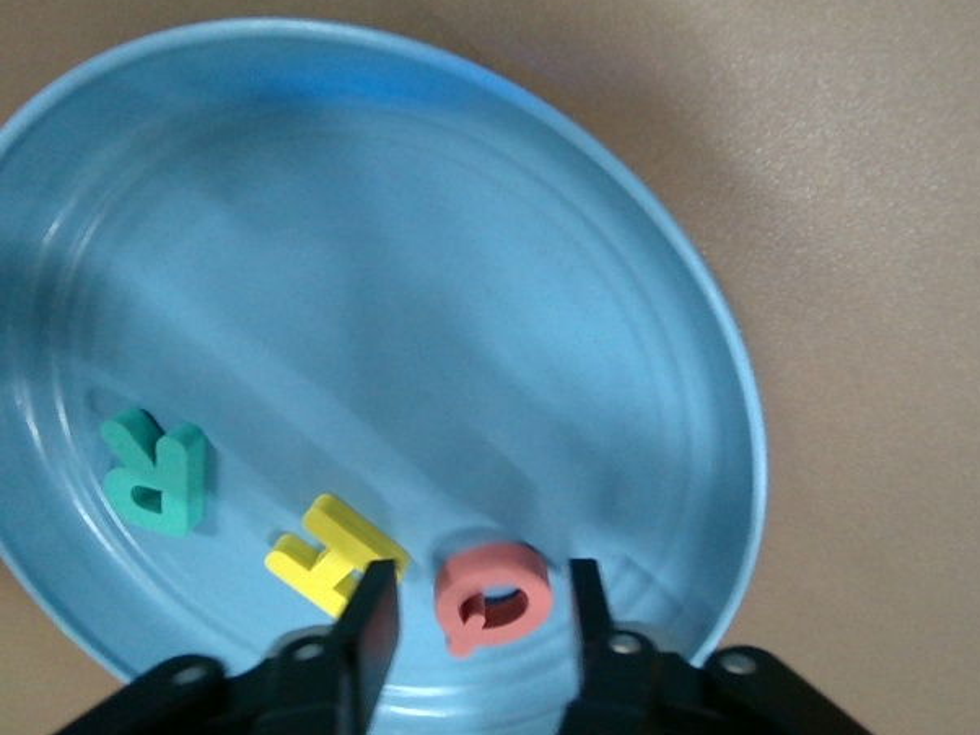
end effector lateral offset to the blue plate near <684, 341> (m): right: 0.05
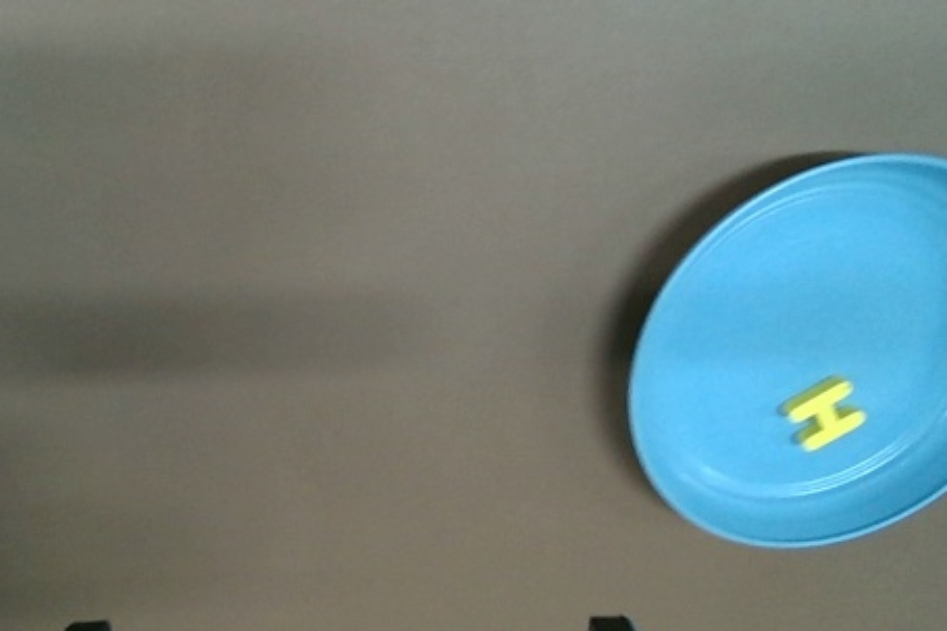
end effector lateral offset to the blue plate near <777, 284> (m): right: 0.18
